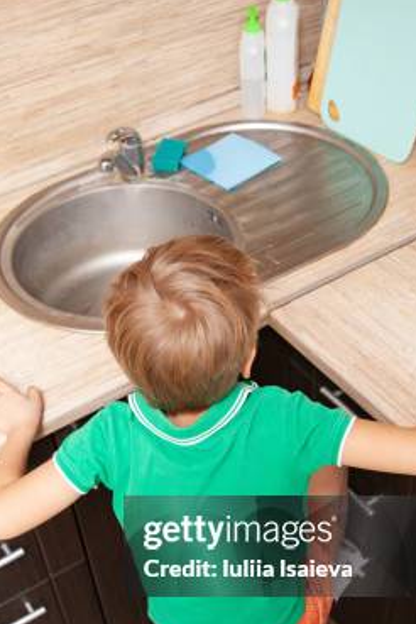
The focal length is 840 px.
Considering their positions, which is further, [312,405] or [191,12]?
[191,12]

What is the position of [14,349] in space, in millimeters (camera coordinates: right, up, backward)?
(-285, -55, -1231)

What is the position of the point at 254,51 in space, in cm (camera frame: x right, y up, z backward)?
(9, 49, -163)

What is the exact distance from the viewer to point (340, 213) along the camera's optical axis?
147 centimetres

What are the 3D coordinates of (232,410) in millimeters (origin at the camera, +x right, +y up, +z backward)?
(29, -116, -985)

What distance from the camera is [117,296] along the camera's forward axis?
0.90 meters

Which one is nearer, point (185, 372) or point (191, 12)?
point (185, 372)

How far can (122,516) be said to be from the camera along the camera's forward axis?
110cm

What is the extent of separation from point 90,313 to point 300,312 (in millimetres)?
465

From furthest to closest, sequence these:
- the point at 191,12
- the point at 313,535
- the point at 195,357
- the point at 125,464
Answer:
the point at 191,12 → the point at 313,535 → the point at 125,464 → the point at 195,357

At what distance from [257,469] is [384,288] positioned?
41 centimetres

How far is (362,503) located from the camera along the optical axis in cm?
137

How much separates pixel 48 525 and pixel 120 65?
0.84 meters

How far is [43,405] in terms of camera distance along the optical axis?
1136mm

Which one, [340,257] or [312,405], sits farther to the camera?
[340,257]

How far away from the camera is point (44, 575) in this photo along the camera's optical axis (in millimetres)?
1384

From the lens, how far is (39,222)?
5.03 ft

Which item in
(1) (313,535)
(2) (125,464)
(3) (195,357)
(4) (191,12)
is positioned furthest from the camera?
(4) (191,12)

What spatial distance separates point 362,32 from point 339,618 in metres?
1.11

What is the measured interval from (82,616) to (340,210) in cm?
87

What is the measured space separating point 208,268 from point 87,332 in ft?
1.34

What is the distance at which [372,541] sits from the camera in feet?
4.56

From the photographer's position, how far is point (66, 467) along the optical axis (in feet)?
3.37
